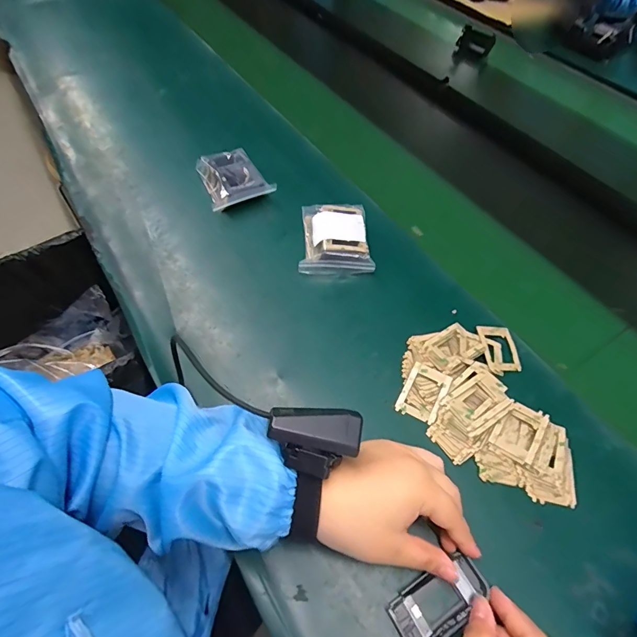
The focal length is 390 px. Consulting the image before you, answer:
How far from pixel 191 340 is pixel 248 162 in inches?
10.48

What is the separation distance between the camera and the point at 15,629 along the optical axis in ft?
0.580

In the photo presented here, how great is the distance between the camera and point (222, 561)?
41.5 cm

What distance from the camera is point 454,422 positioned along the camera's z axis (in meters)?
0.374

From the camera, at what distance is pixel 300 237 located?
1.672 feet

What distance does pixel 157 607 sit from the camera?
237mm

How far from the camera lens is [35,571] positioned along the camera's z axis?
0.623ft

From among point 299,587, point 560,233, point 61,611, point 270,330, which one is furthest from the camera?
point 560,233

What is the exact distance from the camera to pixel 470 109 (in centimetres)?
75.1

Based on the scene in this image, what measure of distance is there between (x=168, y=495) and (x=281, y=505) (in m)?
0.076

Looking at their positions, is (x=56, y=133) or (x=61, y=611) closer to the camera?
(x=61, y=611)

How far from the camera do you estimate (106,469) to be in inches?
11.29

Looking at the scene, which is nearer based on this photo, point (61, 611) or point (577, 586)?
point (61, 611)

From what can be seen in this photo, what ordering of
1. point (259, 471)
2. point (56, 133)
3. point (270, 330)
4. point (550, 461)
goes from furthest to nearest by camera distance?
point (56, 133), point (270, 330), point (550, 461), point (259, 471)

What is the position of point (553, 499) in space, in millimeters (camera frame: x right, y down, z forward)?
(207, 160, 346)

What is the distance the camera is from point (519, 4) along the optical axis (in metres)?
1.101

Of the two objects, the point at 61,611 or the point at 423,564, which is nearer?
the point at 61,611

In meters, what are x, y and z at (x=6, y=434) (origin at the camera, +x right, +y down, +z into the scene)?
(-0.186, 0.069, 0.234)

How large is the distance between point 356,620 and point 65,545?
217mm

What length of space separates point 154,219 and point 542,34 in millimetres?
1212

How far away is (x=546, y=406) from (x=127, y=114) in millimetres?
760

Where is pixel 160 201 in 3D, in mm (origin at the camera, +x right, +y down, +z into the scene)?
(-219, -163, 547)
